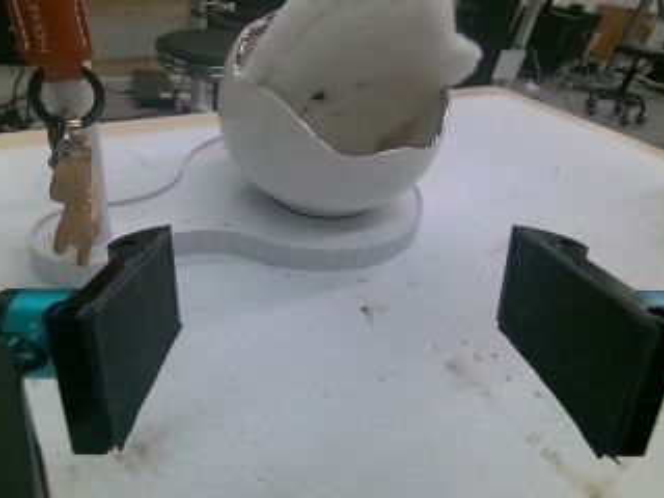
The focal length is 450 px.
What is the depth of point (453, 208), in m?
0.35
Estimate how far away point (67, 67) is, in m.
0.18
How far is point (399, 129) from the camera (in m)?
0.30
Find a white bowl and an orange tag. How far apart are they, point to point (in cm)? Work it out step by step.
White bowl: pixel (330, 183), depth: about 24.0 cm
Orange tag: pixel (50, 25), depth: about 17.2 cm
Offset across the image: about 12.4 cm
Depth offset = 24.0 - 17.2 = 6.8 cm
Total distance = sqrt(offset across the image^2 + depth offset^2) = sqrt(12.4^2 + 6.8^2) = 14.1 cm
